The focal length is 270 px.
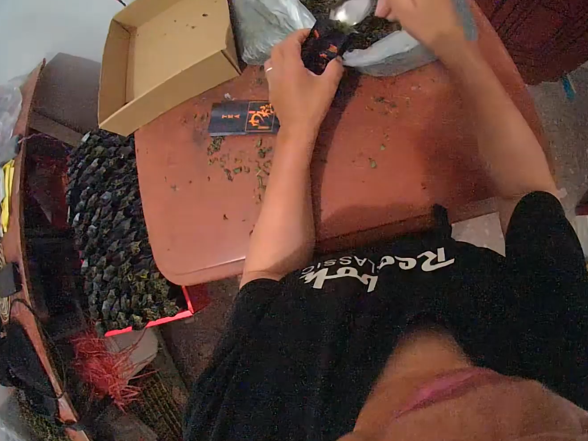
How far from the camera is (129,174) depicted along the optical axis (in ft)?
1.78

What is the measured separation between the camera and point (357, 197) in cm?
38.5

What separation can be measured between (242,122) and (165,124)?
0.18m

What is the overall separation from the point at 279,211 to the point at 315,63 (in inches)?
8.00

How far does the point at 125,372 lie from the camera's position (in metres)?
0.85

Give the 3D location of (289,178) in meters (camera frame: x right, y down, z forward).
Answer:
(-0.006, -0.052, 0.333)

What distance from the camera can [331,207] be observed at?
39.1 cm

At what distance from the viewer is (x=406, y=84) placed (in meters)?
0.37

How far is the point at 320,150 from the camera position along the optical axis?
397mm

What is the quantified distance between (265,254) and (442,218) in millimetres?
258

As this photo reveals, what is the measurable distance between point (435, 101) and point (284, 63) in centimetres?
24.4

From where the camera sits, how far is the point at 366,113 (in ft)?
1.25

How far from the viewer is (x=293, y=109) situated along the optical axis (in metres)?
0.31

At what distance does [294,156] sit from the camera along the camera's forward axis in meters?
0.33

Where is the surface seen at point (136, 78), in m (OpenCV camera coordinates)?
(-0.347, -0.307, 0.461)

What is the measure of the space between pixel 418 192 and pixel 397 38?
0.23 m

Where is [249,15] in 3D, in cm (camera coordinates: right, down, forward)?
(-8.0, -32.7, 34.2)
